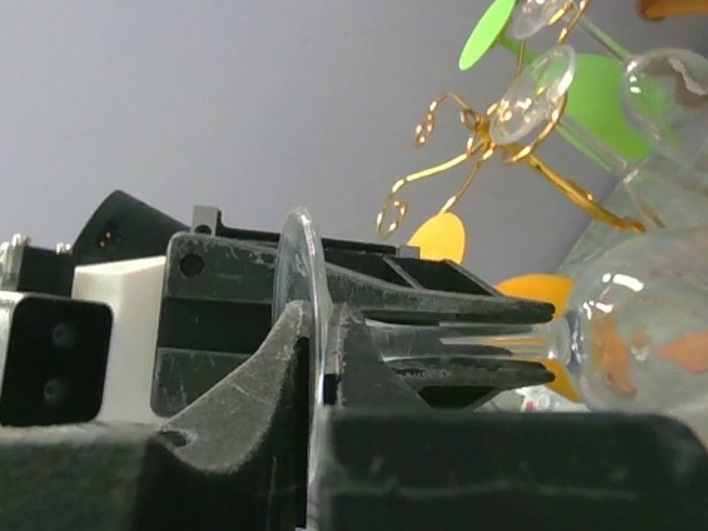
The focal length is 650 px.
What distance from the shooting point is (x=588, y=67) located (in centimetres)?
53.0

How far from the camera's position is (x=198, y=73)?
0.799 m

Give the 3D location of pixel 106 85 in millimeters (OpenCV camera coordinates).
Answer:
(-313, -228, 799)

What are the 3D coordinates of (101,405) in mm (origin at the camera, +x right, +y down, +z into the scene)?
(-86, 48, 222)

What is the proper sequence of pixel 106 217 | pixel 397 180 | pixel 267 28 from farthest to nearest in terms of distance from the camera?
pixel 397 180, pixel 267 28, pixel 106 217

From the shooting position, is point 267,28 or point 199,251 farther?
point 267,28

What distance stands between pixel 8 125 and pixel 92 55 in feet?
0.473

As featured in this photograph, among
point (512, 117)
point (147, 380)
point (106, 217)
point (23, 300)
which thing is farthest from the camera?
point (512, 117)

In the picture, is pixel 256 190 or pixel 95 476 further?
pixel 256 190

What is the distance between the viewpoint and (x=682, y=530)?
30 mm

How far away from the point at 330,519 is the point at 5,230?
0.942 meters

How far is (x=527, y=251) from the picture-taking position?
90.1cm

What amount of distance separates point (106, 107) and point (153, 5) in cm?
14.2

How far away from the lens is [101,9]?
0.772 m

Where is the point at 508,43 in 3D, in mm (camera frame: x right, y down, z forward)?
(127, -183, 519)

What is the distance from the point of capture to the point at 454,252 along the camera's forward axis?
40.8cm

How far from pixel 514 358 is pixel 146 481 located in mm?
146

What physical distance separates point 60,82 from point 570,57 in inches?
26.38

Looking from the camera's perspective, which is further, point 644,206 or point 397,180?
point 397,180

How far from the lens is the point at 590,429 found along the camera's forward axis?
0.034 m

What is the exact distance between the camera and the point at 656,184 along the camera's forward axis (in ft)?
1.348

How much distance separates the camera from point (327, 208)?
85.9 centimetres

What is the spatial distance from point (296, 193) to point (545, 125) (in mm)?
527
